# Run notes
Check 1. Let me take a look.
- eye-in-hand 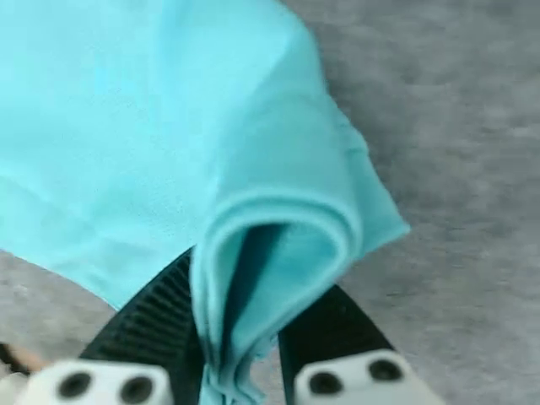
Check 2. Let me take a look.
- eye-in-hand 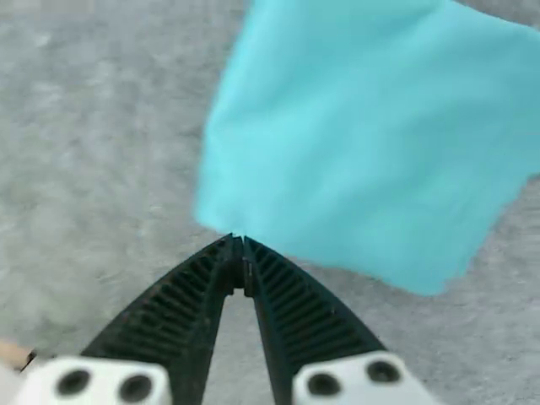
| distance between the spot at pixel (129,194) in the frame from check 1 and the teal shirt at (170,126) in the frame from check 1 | 4.0 cm |
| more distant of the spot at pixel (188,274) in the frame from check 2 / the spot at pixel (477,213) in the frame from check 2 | the spot at pixel (477,213) in the frame from check 2 |
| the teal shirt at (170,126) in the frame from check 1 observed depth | 15.6 cm |
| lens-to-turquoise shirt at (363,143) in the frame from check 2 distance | 20.3 cm |
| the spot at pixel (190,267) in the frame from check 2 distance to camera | 11.5 cm |
